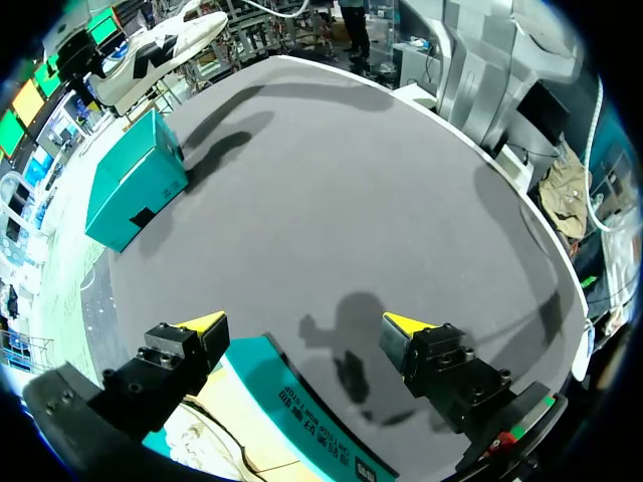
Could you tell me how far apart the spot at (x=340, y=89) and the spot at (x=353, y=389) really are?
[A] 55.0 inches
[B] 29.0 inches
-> B
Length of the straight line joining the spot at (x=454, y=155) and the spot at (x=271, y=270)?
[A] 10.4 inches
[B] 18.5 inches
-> B
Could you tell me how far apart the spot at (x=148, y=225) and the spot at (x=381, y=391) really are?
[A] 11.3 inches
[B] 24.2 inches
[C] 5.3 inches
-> B
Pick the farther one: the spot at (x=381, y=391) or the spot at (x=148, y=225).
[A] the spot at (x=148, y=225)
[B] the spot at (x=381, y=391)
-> A
